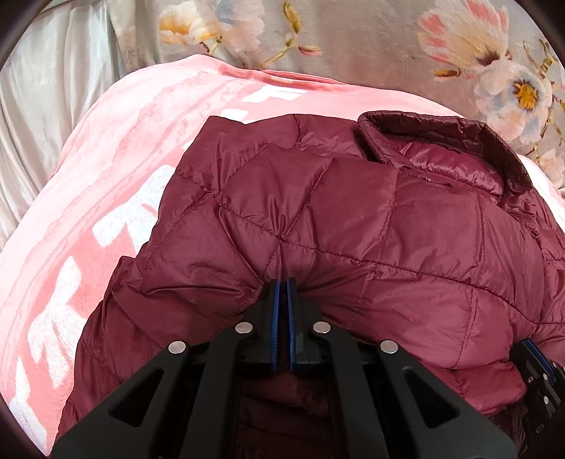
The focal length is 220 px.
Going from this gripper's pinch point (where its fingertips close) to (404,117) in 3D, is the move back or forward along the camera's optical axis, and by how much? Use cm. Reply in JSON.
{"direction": "forward", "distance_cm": 4.8}

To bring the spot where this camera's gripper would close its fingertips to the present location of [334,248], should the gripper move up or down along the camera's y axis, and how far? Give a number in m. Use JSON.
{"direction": "up", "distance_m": 0.025}

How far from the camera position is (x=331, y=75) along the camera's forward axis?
1.095 ft

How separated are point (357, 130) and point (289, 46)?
270 mm

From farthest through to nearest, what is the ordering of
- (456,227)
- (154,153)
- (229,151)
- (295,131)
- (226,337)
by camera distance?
(154,153) → (295,131) → (229,151) → (456,227) → (226,337)

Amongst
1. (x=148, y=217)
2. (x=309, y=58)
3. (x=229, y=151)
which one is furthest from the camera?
(x=309, y=58)

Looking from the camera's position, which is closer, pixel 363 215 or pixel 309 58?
pixel 363 215

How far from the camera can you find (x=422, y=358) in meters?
0.075

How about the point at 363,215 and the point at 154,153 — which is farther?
the point at 154,153

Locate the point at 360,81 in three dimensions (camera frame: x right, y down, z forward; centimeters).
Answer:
(14.6, -27.8, 32.2)

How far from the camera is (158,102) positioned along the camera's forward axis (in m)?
0.261

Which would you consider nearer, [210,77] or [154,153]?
[154,153]

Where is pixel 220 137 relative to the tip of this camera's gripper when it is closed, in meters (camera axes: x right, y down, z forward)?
(-0.047, -0.105, 0.021)

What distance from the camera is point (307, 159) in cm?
15.5

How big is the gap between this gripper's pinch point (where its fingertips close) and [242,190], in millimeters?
64

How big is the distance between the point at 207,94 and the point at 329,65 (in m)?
0.230

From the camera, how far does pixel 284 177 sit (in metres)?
0.142

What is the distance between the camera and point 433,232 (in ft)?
0.329

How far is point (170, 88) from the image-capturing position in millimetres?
280

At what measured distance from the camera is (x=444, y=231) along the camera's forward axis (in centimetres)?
9.9

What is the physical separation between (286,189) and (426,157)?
0.569 feet

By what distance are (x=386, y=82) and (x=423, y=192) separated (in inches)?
12.74

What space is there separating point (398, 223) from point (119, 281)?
17.2cm

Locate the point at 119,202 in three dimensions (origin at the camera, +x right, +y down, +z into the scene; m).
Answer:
(-0.174, -0.029, 0.183)

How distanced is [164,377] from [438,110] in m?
0.451

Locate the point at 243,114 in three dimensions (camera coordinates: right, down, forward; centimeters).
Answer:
(-5.6, -16.5, 27.9)

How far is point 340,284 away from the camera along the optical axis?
105 millimetres
